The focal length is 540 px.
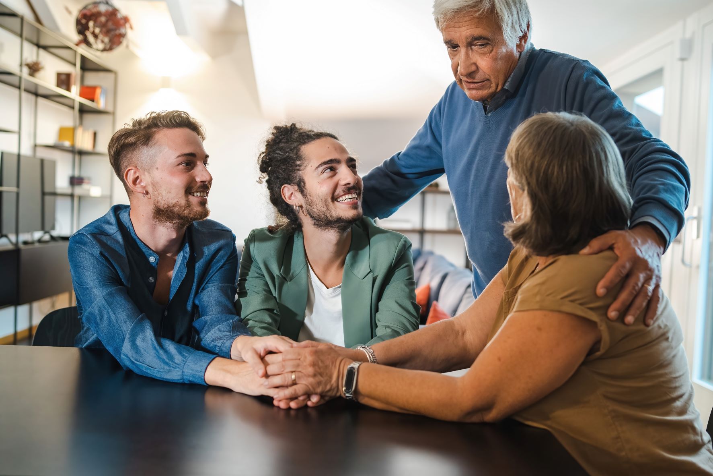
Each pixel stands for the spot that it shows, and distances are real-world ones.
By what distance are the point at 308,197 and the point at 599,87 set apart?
0.91 metres

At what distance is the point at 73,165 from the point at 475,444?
5954 mm

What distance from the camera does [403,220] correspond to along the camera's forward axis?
22.1 ft

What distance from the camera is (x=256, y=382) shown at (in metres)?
1.09

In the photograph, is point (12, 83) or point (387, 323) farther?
point (12, 83)

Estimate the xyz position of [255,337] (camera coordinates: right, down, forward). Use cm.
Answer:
(-24, 24, 129)

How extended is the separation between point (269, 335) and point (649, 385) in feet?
3.01

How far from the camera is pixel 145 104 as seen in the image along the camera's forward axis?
655 centimetres

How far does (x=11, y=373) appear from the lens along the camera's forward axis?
1143 mm

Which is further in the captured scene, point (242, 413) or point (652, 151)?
point (652, 151)

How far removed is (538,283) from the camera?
0.93 m

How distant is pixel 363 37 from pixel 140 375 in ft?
15.2

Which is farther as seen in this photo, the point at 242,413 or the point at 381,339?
the point at 381,339

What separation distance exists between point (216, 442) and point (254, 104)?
6088mm

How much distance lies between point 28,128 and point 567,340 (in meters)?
5.73

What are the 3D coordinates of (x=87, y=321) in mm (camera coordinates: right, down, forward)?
(-698, 215, 1398)

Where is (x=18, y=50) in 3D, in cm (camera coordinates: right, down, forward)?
(-312, -173, 498)

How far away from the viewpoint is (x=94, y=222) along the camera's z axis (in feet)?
5.04

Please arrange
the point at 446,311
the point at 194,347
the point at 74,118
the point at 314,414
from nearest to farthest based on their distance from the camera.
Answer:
the point at 314,414 < the point at 194,347 < the point at 446,311 < the point at 74,118

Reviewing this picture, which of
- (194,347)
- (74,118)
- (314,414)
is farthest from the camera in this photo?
(74,118)

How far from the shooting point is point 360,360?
1.21 m

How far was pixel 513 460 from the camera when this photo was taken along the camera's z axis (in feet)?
2.64

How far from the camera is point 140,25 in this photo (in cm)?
632
